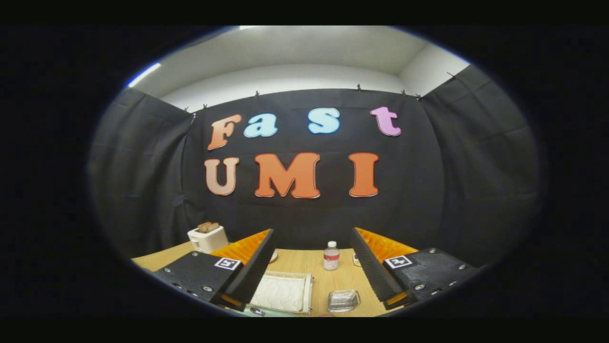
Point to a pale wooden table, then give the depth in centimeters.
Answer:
(332, 280), 40.9 centimeters

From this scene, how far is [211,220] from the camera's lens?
0.798 metres

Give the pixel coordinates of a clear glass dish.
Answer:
[343, 300]

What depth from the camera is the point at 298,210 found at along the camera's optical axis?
0.703 m

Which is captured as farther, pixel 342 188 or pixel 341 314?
pixel 342 188

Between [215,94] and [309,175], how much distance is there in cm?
145.4

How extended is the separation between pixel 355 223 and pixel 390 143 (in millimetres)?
401

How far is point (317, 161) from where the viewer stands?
69.1 cm

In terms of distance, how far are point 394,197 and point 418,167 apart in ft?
0.666

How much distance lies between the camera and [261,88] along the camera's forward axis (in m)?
1.278

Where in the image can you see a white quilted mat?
(280, 291)

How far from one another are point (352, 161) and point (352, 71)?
3.992ft

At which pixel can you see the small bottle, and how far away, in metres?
(331, 257), 0.460 metres

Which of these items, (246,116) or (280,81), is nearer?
(246,116)

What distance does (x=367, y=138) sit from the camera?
2.160 ft

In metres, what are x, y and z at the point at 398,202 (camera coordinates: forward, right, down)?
(0.630, 0.434, 0.092)

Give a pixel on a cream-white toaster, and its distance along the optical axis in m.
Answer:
(207, 238), 0.521 m

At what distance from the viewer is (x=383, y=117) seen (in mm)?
647

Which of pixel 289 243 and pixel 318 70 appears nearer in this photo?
pixel 289 243

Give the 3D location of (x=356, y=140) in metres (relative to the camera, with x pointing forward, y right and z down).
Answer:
(0.667, 0.231, -0.184)

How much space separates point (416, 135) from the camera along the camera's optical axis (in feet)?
2.019

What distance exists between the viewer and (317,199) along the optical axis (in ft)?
2.264
